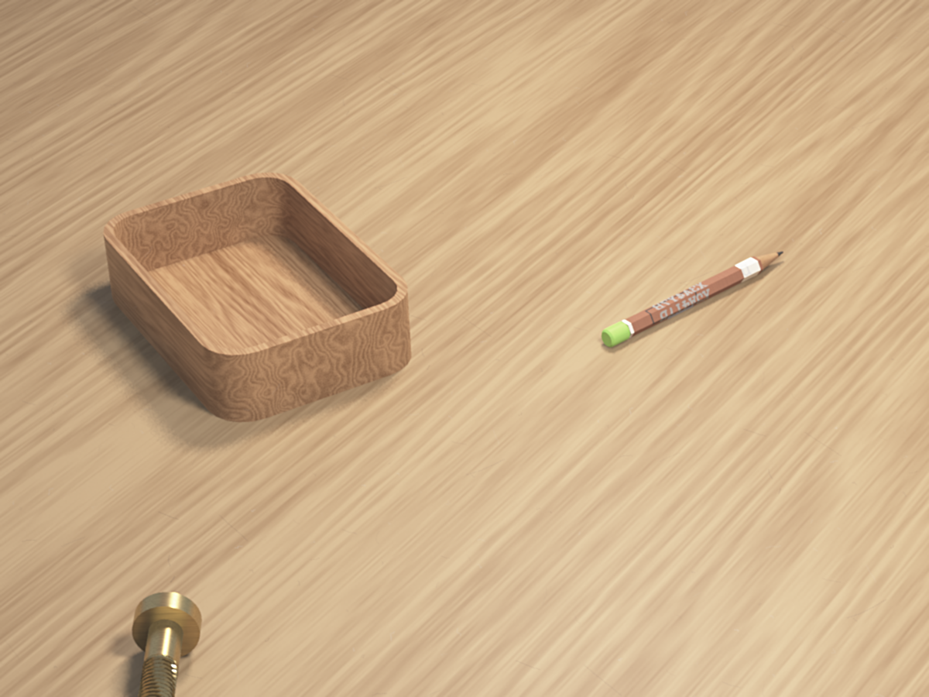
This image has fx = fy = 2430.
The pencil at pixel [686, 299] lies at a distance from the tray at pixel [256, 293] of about 0.8 feet.
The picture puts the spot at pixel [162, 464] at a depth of 4.0 feet.
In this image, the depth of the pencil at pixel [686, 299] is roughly 4.3 feet.
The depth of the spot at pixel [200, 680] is 3.5 feet.
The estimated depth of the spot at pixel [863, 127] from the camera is 4.9 feet.
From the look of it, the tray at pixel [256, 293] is 4.4 feet from the camera.
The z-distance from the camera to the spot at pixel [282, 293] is 4.4 feet.
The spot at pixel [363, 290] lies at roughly 4.3 feet from the camera.
